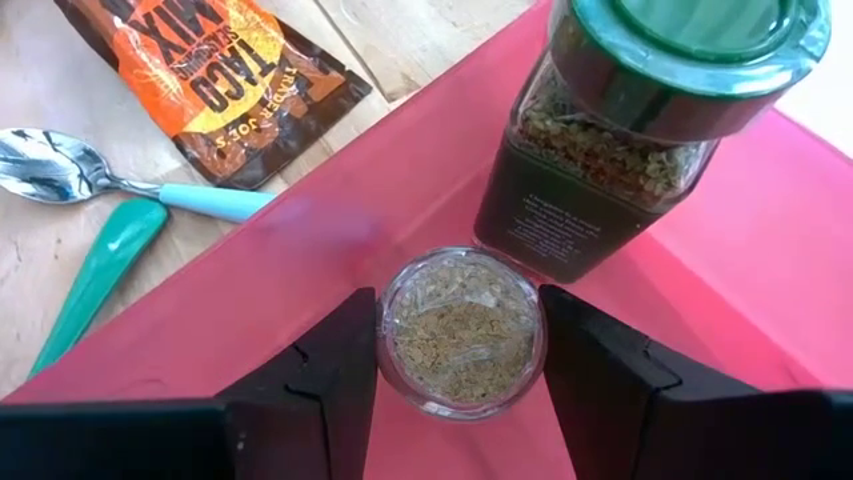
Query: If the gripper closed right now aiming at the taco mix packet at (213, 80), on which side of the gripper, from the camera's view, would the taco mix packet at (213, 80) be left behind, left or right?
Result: left
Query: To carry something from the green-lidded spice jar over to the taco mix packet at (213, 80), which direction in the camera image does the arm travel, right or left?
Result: left
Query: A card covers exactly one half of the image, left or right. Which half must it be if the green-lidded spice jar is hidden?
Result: right
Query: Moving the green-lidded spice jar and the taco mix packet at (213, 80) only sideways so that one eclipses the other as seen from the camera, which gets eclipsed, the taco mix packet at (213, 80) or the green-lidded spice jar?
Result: the taco mix packet
